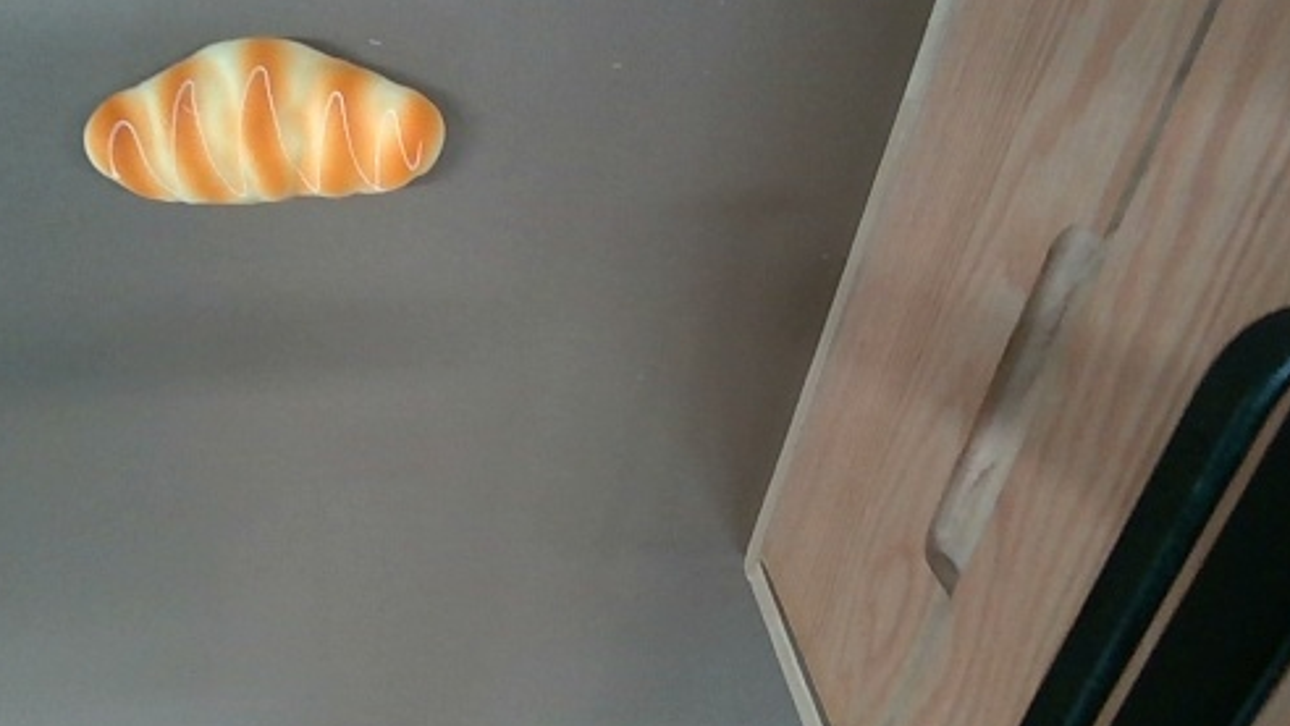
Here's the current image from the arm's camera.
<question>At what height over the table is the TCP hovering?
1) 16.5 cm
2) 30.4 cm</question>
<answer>2</answer>
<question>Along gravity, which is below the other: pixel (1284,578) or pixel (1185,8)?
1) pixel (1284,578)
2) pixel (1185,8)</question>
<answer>2</answer>
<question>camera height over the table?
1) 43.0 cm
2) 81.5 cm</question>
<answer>1</answer>
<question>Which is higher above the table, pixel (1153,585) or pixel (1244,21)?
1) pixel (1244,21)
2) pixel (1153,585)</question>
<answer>2</answer>
